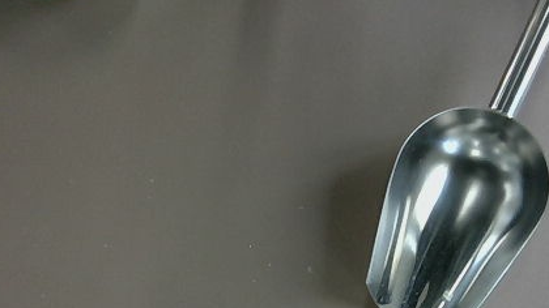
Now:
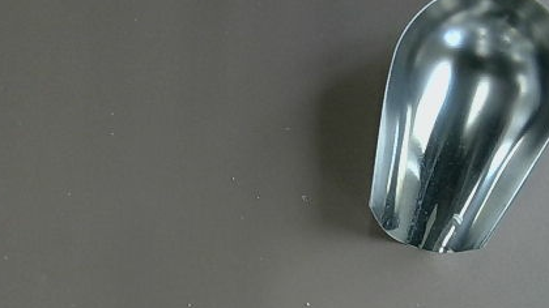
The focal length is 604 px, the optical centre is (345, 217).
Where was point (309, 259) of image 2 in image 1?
out of view
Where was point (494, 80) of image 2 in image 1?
[484, 184]
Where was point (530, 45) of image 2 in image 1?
[516, 158]
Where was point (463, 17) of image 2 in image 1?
[460, 130]
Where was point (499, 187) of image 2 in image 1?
[483, 276]
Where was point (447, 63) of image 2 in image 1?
[444, 166]
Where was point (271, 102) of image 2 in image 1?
[290, 183]
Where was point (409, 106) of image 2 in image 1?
[409, 199]
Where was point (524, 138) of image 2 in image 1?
[507, 236]
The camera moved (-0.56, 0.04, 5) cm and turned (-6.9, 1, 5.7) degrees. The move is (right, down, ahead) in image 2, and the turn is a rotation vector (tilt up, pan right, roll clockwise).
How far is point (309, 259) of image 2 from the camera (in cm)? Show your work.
Same point in image 1: out of view, so can't triangulate
Depth by eye ≈ 36.4 cm
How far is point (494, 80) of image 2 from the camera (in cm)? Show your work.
Same point in image 1: (484, 184)
Lens distortion: small
Without the rotation = (484, 184) rotated by (6.9, -1, -5.7) degrees = (467, 97)
Shift in x = 467 - 494 = -27 px
Pixels from centre = 467 - 345 = 122 px
Depth = (focal length · move right - pixels from centre · move ahead) / shift = (604 · (-0.56) - 122 · 5) / (-27) = (-338.24 - 610) / (-27) = -948.24 / (-27) = 35.1 cm
